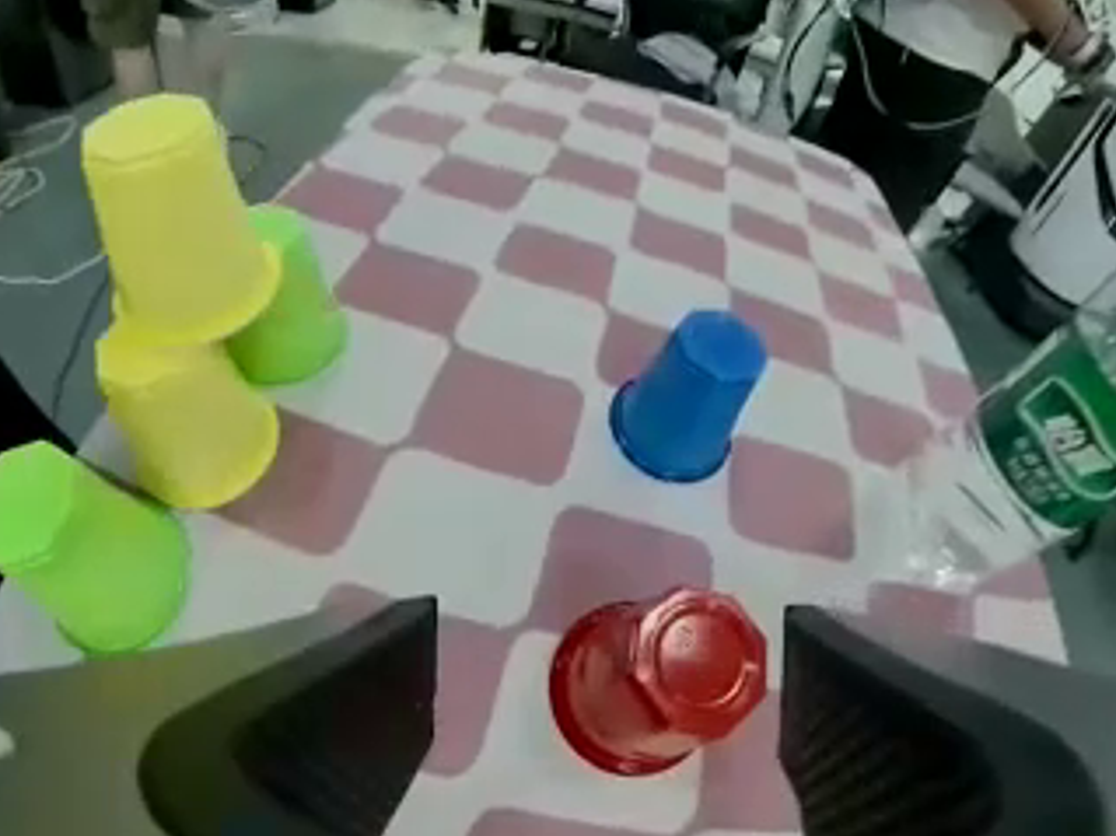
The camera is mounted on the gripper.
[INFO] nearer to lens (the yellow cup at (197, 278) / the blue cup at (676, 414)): yellow cup
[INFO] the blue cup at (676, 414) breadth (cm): 5.2
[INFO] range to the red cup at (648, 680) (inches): 5.4
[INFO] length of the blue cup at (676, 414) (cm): 8.9
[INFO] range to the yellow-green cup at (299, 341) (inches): 9.8
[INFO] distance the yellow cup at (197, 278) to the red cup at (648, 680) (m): 0.200
